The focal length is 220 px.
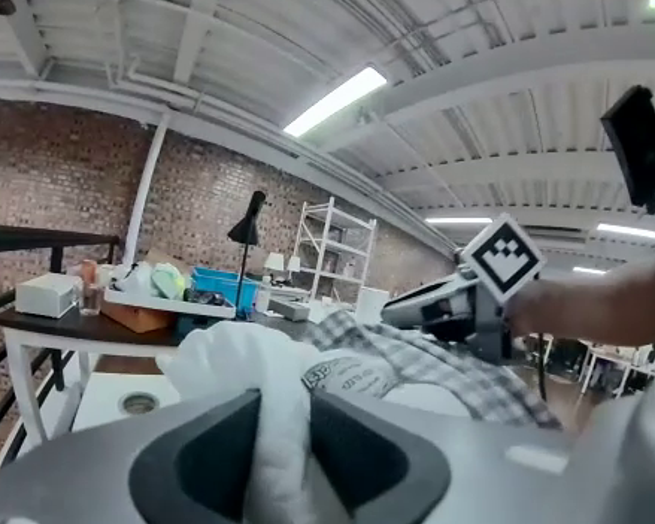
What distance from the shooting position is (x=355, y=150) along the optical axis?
3.362m

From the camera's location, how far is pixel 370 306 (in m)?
1.164

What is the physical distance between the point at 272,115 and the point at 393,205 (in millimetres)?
2670

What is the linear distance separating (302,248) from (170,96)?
2606mm

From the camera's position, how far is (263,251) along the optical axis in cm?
303.4

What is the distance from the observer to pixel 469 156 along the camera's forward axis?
289.0 cm

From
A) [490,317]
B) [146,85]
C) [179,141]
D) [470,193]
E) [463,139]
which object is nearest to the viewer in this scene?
[490,317]

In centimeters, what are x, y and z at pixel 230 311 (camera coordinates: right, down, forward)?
(-29.6, 15.1, 63.9)

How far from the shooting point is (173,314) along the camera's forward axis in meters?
0.572

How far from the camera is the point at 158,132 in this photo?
1.941 metres

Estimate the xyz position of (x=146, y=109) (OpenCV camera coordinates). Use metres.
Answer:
(-2.020, -1.876, 1.877)

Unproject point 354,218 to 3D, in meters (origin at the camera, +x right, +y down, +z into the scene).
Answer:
(0.385, -0.613, 3.223)

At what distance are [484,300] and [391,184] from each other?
4.130m

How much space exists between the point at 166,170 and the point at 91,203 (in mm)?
944

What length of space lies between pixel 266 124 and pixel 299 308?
233.9cm

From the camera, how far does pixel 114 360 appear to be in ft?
3.946

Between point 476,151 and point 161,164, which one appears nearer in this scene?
point 161,164

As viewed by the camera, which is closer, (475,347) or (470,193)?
(475,347)

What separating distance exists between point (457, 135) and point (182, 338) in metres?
3.388

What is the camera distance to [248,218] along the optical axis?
785mm

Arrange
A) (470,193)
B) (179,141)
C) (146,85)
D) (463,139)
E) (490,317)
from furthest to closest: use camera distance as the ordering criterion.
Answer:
(470,193) → (463,139) → (179,141) → (146,85) → (490,317)

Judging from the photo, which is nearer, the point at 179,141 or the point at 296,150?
the point at 179,141

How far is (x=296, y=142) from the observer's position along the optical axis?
2773 mm
